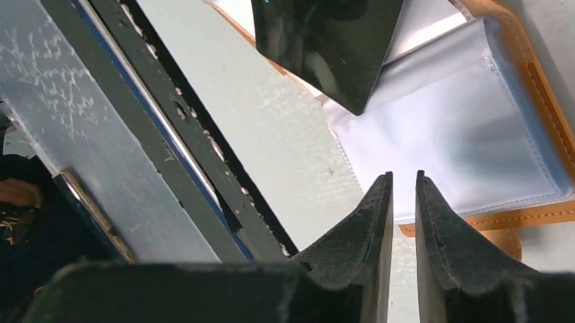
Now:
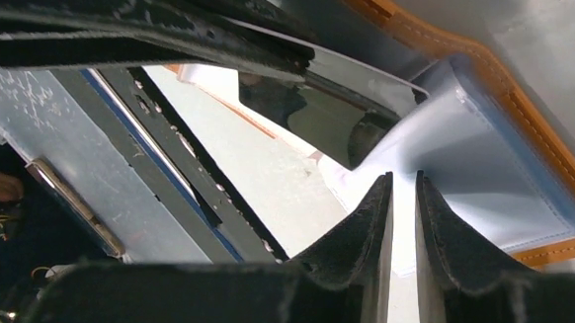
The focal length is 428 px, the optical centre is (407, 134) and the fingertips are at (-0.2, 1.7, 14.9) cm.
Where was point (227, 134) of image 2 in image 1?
[258, 136]
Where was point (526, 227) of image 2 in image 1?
[513, 187]
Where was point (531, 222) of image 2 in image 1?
[520, 182]
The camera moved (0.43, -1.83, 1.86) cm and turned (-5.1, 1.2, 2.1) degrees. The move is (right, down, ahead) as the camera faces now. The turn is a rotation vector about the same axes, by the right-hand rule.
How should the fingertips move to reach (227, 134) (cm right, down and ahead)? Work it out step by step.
Same point in image 1: (258, 136)
Lens distortion: small
Without the rotation = (258, 136) rotated by (5.1, -1.2, -2.1) degrees = (247, 103)
Parallax in y = 103 - 134 = -31 px
Pixels from centre = 103 - 134 = -31 px
Depth = (focal length · move down - pixels from centre · move ahead) / parallax = (428 · (-1.83) - (-31) · 1.86) / (-31) = (-783.24 - (-57.66)) / (-31) = -725.58 / (-31) = 23.4 cm
Right of the camera = (x - centre x) · depth / focal length = (227 - 407) · 23.4 / 428 = -9.8 cm
Down from the camera = (y - centre y) · depth / focal length = (134 - 134) · 23.4 / 428 = 0.0 cm
From the fingertips = (right, down, depth) - fingertips = (-9.8, 0.0, 23.4) - (-0.2, 1.7, 14.9) = (-9.6, -1.7, 8.5) cm
Between the fingers? no
